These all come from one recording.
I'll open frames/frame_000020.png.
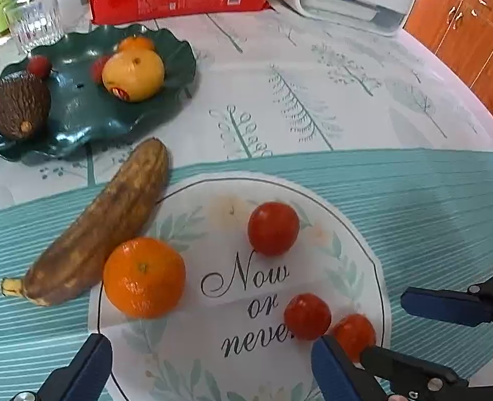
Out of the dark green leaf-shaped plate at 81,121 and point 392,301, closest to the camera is point 392,301.
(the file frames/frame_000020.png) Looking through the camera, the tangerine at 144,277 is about 6in away.
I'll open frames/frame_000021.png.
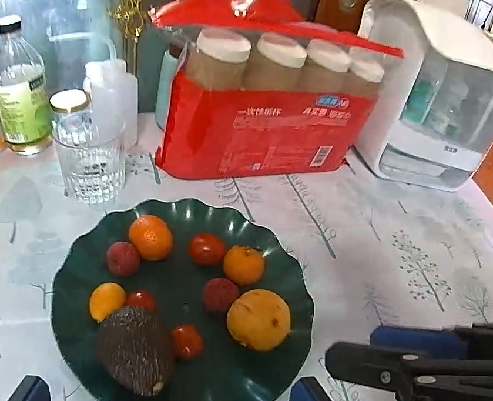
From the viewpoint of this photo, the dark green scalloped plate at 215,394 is 10in away.
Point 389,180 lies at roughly 23in from the camera.
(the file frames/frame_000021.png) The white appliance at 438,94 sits 20in from the camera.
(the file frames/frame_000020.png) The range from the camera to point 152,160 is 8in.
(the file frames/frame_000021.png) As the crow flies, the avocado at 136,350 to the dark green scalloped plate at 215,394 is 3in.
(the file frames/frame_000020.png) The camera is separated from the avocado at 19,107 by 8in.
